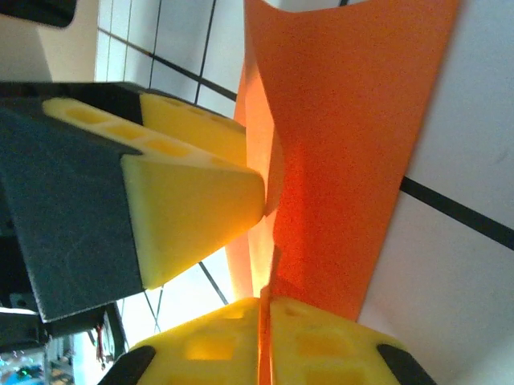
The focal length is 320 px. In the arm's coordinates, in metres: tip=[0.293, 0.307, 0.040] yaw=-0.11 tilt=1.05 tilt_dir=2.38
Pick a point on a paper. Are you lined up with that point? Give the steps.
Paper: pixel (345, 160)
Going straight down, the gripper lands at: (327, 298)
Error right in the image ≈ 0.011 m
Error up in the image ≈ 0.045 m
Image right, in the arm's axes = (cos(yaw), sin(yaw)) = (cos(-0.11), sin(-0.11)) = (0.994, -0.110)
Image up, in the arm's axes = (-sin(yaw), cos(yaw)) = (0.110, 0.994)
Move = error right × image right + error up × image up = 0.011 × (0.994, -0.110) + 0.045 × (0.110, 0.994) = (0.016, 0.044) m
Goal = tip + move = (0.293, 0.307) + (0.016, 0.044) = (0.309, 0.351) m
Distance to move = √(0.016² + 0.044²) = 0.047 m
Lined up (within 0.02 m)? 0.047 ≥ 0.02, so no
